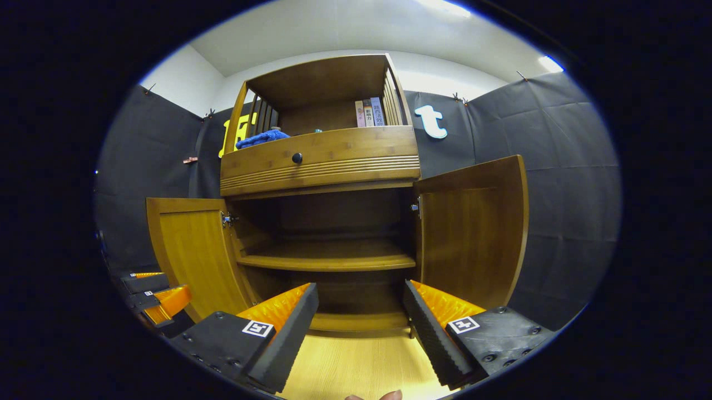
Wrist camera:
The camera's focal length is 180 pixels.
1. The point at (x=232, y=236) is how far from the camera, in cm? Just the number.
45.5
2. what is distance of the point at (x=281, y=149) to the camera
Use cm. Just the number.
41.6
3. How far into the scene is the point at (x=431, y=80), counting from the camera, in cm? Just the number.
99.2
4. The point at (x=330, y=304) is how far from the camera, in cm? Just the number.
63.4
5. In this picture, how far from the camera is the point at (x=317, y=154), in cm? Just the number.
41.1
6. Is distance camera to the point at (x=324, y=185) smaller than 20 cm?
no
7. How much distance separates the camera from the point at (x=423, y=191), in cm? Just the number.
36.3
